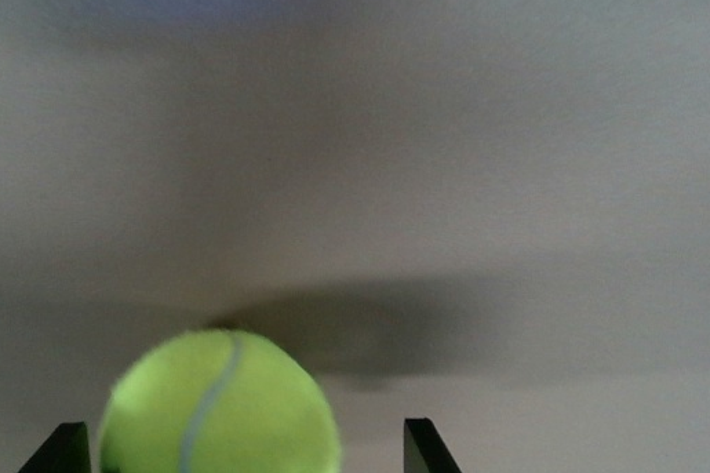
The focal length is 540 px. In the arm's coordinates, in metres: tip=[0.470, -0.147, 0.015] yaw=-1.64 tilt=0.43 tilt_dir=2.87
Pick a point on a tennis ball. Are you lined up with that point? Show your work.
Tennis ball: pixel (219, 448)
Where the gripper would land: (256, 382)
Error right in the image ≈ -0.002 m
Error up in the image ≈ 0.025 m (as if seen from straight overhead; perspective puts the point's pixel below the landing spot)
Image right, in the arm's axes = (cos(yaw), sin(yaw)) = (cos(-1.64), sin(-1.64)) = (-0.069, -0.998)
Image up, in the arm's axes = (-sin(yaw), cos(yaw)) = (0.998, -0.069)
Move = error right · image right + error up · image up = -0.002 · (-0.069, -0.998) + 0.025 · (0.998, -0.069) = (0.025, 0.000) m
Goal = tip + move = (0.470, -0.147) + (0.025, 0.000) = (0.495, -0.147) m
Length of the move = √(0.025² + 0.000²) = 0.025 m
Lined up (within 0.02 m)? 0.025 ≥ 0.02, so no
